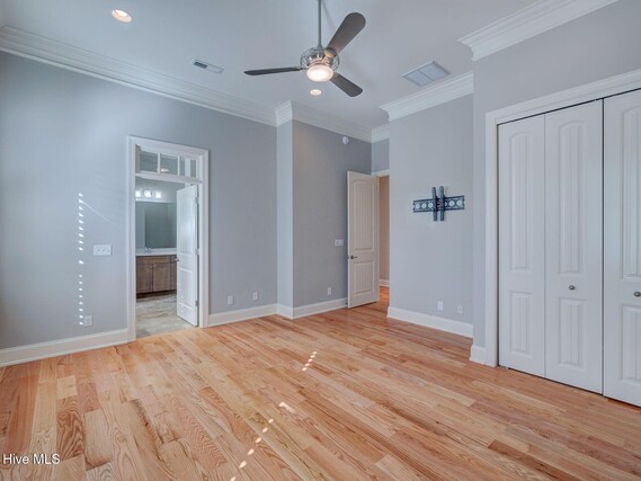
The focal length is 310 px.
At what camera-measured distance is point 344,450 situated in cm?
189

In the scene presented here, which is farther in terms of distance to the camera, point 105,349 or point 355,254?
point 355,254

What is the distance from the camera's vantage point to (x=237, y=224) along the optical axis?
15.4ft

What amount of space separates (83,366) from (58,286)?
2.99ft

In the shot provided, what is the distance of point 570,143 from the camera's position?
267 centimetres

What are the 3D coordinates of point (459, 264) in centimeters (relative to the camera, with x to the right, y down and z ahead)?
(181, 31, 409)

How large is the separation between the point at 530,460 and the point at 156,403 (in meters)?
2.56

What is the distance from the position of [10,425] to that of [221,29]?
3590 millimetres

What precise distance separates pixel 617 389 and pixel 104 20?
17.6ft

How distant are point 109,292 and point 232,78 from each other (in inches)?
118

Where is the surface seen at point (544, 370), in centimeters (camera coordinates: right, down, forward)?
(201, 116, 281)

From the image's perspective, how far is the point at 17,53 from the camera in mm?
3062

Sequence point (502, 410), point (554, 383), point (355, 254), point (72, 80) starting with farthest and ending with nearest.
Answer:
point (355, 254) > point (72, 80) > point (554, 383) > point (502, 410)

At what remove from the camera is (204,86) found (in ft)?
13.6

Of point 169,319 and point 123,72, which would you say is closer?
point 123,72

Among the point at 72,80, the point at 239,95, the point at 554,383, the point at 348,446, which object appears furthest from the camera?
the point at 239,95

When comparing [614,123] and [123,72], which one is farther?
[123,72]

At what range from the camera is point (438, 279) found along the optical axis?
431cm

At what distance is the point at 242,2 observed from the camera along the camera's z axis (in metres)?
2.64

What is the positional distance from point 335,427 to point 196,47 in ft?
12.4

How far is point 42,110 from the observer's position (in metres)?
3.18

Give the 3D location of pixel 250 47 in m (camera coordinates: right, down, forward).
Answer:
(-0.74, -2.03, 3.28)

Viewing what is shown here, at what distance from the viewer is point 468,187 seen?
3.98 metres
